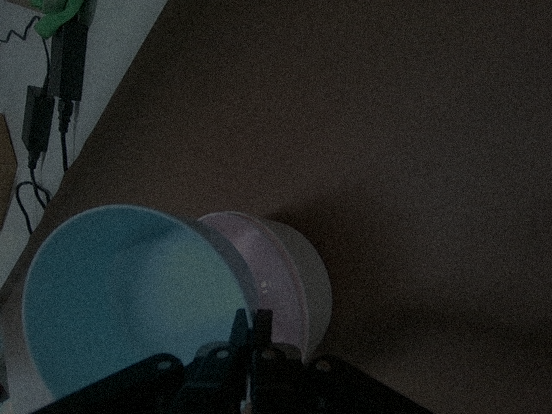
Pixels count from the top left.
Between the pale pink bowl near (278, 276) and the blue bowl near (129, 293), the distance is 88 mm.
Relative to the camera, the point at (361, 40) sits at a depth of 209 mm.
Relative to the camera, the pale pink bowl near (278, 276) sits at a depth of 197 mm.
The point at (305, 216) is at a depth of 244 mm.
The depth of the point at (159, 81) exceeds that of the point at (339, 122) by 136 mm.
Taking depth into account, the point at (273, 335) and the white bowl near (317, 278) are 44 mm apart.
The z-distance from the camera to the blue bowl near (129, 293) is 196 mm.
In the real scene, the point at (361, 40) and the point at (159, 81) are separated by 237 mm, point to point.
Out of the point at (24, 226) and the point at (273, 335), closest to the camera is the point at (273, 335).
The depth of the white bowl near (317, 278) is 209 mm.
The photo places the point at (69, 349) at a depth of 174 mm.
